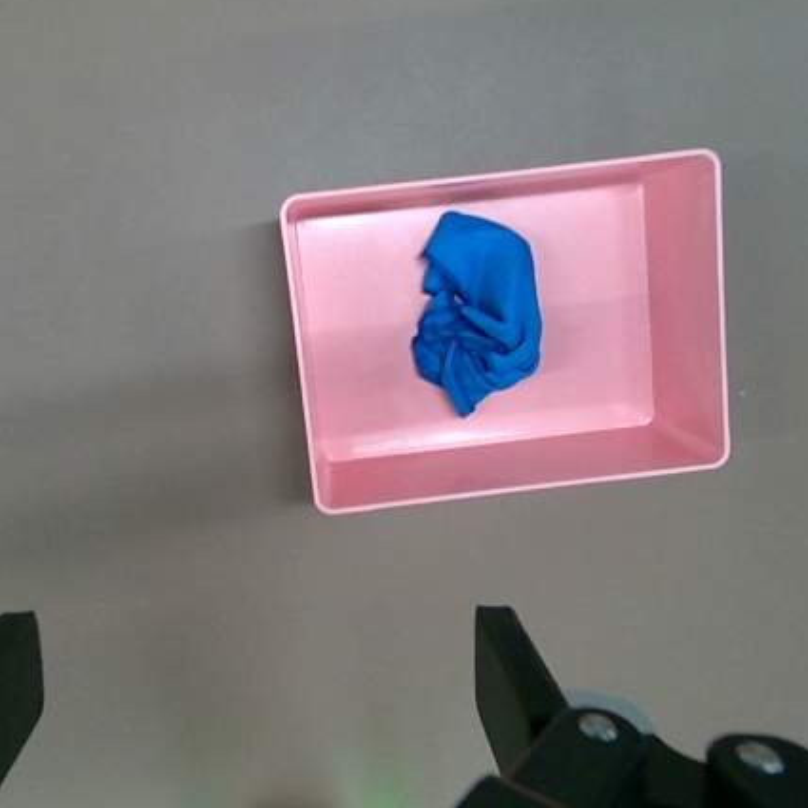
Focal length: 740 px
Prompt: Determine the physical width of the blue cloth wad at (474,310). Report lengths in cm. A rough figure will do.
Response: roughly 10cm

Prompt: Give an estimate of the overall length of the blue cloth wad at (474,310). Report lengths in cm. A rough figure will do.
Response: roughly 16cm

Prompt: Give me the range from the camera to the pink bin at (510,476). Report lengths in cm. A rough figure will do.
Response: roughly 59cm

